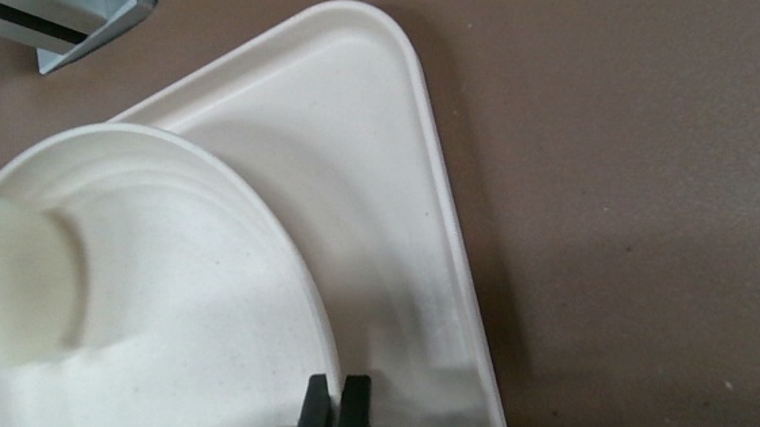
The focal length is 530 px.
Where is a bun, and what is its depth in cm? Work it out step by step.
Position in the image: (6, 279)
Edge pixels: (11, 201), (11, 366)
Span in the image = 366 - 201 = 165 px
Physical span ≈ 6.0 cm
Depth = focal length · physical span / span in the image = 530 · 6.0 / 165 = 19.3 cm
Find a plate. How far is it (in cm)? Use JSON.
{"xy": [141, 293], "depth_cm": 20.4}
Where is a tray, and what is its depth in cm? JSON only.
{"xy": [385, 159], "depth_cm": 16.9}
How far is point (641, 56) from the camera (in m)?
0.139
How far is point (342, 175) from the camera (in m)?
0.176
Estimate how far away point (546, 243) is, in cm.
14.7
